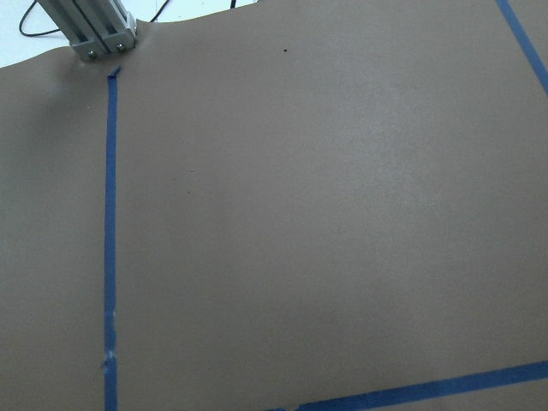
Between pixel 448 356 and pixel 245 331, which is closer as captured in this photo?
pixel 448 356

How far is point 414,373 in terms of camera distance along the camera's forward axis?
0.877 feet

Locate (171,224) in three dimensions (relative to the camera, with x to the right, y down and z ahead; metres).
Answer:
(-0.090, 0.018, 0.343)

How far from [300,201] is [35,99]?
1.043ft

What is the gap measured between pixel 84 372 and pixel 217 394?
4.20 inches

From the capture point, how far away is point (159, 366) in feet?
0.97

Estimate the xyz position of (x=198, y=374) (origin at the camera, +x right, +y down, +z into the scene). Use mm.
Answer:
(-56, 124, 288)

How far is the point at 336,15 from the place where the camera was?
0.41 metres

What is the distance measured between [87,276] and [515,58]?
0.42m

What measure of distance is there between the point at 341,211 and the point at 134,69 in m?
0.27

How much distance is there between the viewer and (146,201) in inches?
14.02

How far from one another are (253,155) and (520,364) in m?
0.26

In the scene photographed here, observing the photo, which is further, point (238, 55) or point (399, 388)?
point (238, 55)

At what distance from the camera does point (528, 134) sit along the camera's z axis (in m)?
0.33

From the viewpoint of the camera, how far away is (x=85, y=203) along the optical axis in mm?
365

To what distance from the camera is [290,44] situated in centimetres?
40.5

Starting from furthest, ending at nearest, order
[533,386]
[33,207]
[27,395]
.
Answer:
[33,207]
[27,395]
[533,386]

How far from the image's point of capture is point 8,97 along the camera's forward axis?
43.7 centimetres

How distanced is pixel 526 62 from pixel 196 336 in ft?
1.21

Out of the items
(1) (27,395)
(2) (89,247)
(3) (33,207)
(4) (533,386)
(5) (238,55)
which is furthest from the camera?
(5) (238,55)

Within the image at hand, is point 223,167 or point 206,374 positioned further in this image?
point 223,167

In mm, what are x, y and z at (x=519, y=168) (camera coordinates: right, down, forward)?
(194, -29, 314)

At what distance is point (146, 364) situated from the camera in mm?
297
